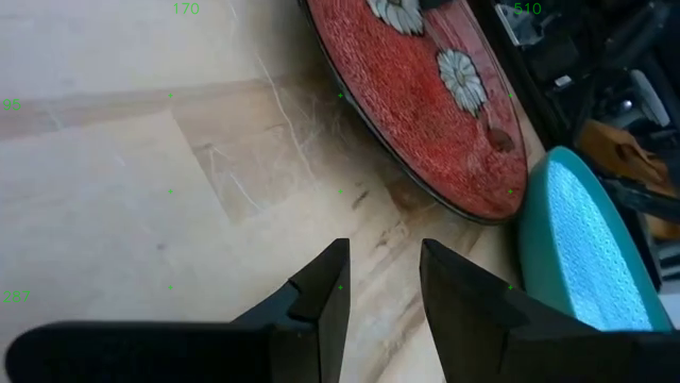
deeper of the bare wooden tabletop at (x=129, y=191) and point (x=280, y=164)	Point (x=280, y=164)
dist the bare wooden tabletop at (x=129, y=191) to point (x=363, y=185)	10.0cm
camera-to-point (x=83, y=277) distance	8.5cm
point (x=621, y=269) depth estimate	34.0cm
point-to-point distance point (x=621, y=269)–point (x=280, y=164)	37.5cm
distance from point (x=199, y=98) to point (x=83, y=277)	6.9cm
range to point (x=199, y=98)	12.3cm
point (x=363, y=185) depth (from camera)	16.7cm
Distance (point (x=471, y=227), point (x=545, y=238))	4.4cm
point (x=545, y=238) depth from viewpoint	21.1cm
